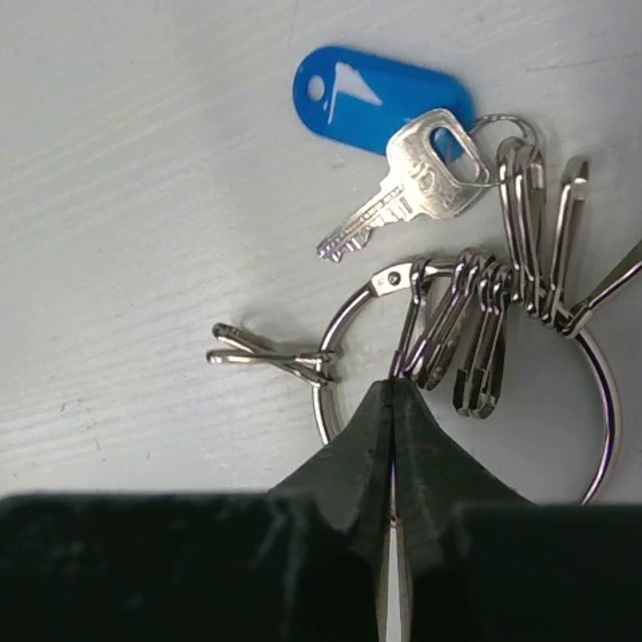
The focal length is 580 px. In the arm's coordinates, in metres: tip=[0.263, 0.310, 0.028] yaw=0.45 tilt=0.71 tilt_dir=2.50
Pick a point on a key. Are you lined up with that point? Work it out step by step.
Key: at (423, 187)
Spot straight below the gripper: (409, 379)
Offset right in the picture ≈ 0.006 m
Offset up in the picture ≈ 0.052 m
Picture right, in the arm's axes = (cos(yaw), sin(yaw)) = (cos(0.45), sin(0.45)) = (0.900, 0.435)
Picture up, in the arm's axes = (-sin(yaw), cos(yaw)) = (-0.435, 0.900)
Move = offset right × picture right + offset up × picture up = 0.006 × (0.900, 0.435) + 0.052 × (-0.435, 0.900) = (-0.017, 0.049) m
Goal = tip + move = (0.263, 0.310) + (-0.017, 0.049) = (0.246, 0.359) m
Length of the move = √((-0.017)² + 0.049²) = 0.052 m
Lined up (within 0.02 m)? 0.052 ≥ 0.02, so no
